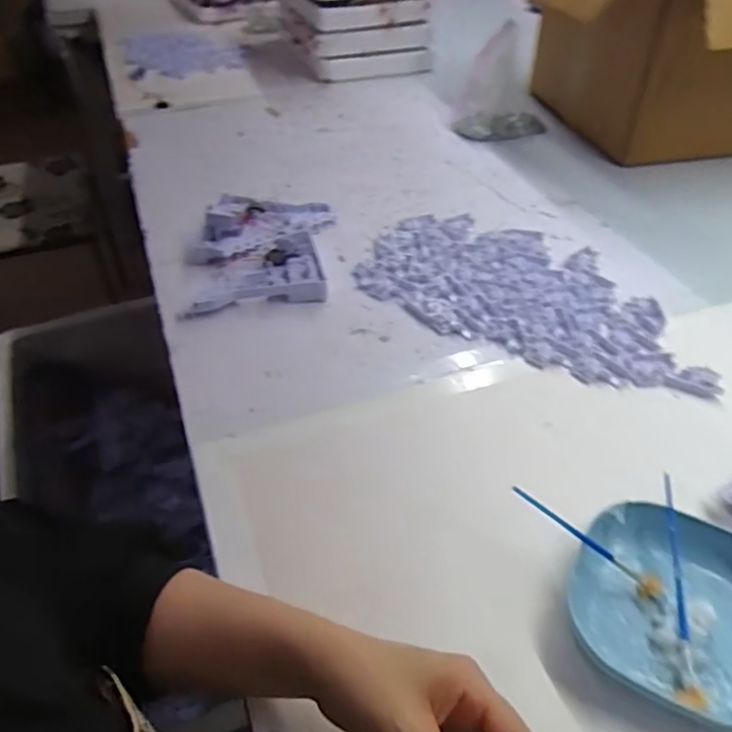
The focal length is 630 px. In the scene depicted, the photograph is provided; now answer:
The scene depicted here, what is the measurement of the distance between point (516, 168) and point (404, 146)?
190mm

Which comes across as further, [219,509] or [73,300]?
[73,300]

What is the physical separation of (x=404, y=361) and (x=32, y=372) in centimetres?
88.0

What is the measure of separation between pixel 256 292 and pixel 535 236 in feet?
1.194

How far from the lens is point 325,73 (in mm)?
1250

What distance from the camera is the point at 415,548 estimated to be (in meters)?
0.499

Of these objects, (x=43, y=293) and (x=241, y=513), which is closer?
(x=241, y=513)

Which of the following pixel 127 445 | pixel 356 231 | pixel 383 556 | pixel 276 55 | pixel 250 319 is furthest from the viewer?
pixel 276 55

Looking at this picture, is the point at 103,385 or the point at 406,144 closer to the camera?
the point at 406,144

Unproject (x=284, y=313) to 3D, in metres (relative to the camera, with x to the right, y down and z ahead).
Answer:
(-0.091, -0.058, 0.710)

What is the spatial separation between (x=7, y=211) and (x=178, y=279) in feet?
3.285

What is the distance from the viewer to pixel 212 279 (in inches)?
29.41

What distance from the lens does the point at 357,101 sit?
120.4cm

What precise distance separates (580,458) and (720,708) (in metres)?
0.211

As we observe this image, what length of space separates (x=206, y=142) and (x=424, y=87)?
0.417m

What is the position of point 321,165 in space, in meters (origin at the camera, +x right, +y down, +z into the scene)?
(-0.072, -0.319, 1.008)

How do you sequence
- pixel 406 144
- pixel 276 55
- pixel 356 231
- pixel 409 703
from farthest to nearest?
pixel 276 55
pixel 406 144
pixel 356 231
pixel 409 703

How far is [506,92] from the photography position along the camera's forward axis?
1.032 meters

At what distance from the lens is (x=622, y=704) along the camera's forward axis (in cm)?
40.5

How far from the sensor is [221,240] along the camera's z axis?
791 mm

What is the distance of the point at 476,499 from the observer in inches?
20.61

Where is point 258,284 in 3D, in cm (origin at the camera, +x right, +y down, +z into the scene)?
(-12.0, -9.1, 70.6)

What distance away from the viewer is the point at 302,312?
0.711 metres
